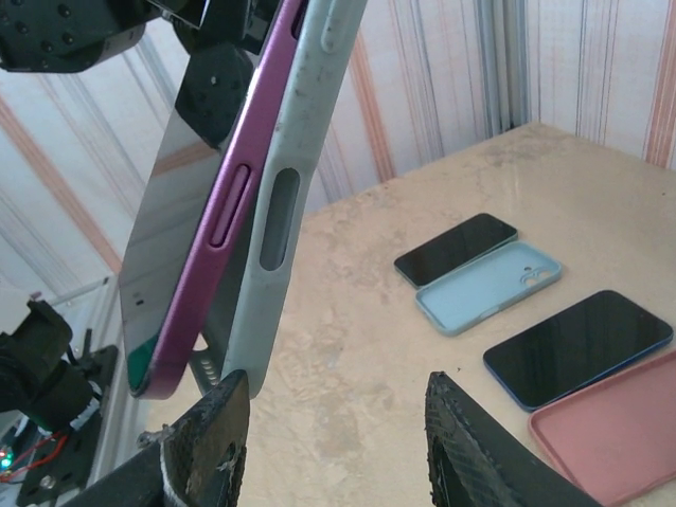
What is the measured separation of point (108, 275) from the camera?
75.5 cm

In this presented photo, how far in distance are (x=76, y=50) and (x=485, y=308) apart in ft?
1.322

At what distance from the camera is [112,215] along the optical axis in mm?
703

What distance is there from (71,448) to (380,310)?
0.367 meters

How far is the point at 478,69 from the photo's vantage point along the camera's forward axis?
2.419 feet

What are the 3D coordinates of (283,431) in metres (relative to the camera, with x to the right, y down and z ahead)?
(-0.052, 0.169, 0.395)

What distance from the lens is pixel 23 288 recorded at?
0.725m

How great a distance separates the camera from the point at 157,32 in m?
0.588

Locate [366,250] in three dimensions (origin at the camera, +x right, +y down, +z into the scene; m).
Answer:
(0.039, -0.004, 0.586)

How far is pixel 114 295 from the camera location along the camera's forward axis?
696 mm

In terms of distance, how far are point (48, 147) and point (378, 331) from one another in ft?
1.868

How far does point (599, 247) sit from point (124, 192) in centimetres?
69.1

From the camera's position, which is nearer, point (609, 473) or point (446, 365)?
point (609, 473)

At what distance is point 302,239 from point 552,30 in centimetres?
49.7

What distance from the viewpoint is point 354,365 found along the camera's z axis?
0.433 metres

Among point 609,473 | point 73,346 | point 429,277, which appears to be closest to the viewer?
point 609,473

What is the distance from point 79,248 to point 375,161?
54.6 cm

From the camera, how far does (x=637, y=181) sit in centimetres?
53.2

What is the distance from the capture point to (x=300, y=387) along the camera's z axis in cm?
42.9

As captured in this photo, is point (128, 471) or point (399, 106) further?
point (399, 106)

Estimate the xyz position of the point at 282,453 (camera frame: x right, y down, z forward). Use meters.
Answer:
(-0.050, 0.181, 0.377)

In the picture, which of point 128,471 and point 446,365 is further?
point 446,365

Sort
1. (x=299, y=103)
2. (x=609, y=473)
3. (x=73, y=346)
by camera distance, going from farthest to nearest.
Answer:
(x=73, y=346), (x=609, y=473), (x=299, y=103)
